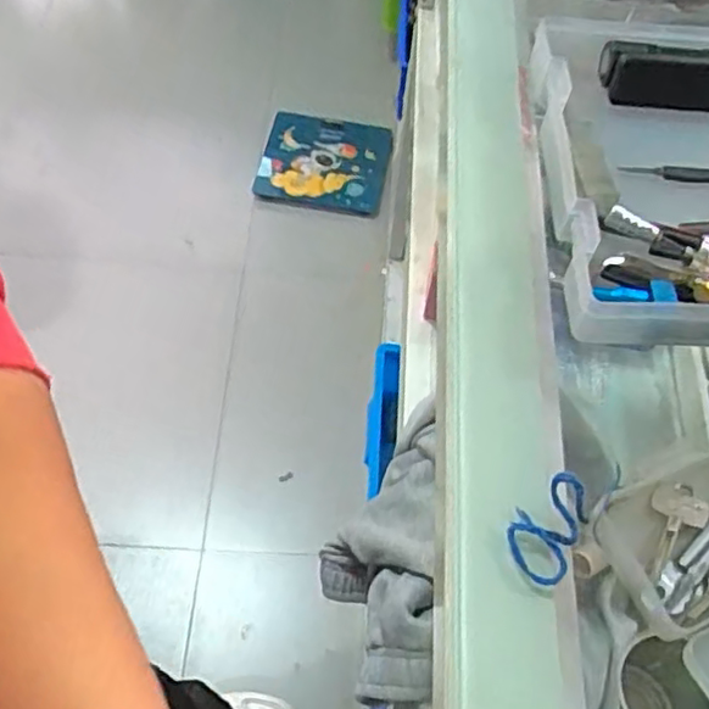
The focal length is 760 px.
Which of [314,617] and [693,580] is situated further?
[314,617]

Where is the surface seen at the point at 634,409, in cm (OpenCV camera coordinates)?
(27.4, 5.4, 73.1)

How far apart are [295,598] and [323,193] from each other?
876mm

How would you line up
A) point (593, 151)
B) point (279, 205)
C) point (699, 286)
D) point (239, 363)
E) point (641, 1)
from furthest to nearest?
point (239, 363)
point (279, 205)
point (641, 1)
point (593, 151)
point (699, 286)

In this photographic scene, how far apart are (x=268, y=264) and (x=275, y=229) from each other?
3.52 inches

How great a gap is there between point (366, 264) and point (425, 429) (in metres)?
1.063

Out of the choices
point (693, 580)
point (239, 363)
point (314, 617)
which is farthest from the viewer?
point (239, 363)

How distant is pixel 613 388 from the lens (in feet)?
2.469

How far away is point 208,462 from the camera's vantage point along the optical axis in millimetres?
1940

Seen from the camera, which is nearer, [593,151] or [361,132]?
[593,151]

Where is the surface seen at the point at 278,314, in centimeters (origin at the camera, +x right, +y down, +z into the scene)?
(-18.1, -9.4, 181.1)

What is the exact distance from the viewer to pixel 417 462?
0.642m

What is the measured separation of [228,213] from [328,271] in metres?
0.289

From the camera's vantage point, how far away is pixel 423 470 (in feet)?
2.090

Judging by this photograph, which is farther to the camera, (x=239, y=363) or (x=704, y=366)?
(x=239, y=363)

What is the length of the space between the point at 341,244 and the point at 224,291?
0.347 metres

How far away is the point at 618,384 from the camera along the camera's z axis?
2.472ft

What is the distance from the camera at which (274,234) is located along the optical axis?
1.720m

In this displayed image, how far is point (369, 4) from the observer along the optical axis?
198.8 cm

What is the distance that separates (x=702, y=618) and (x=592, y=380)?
0.454 meters

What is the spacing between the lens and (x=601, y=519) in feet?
1.162

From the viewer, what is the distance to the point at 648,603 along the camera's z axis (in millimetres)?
328

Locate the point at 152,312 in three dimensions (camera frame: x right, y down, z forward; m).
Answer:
(-0.506, -0.105, 1.921)
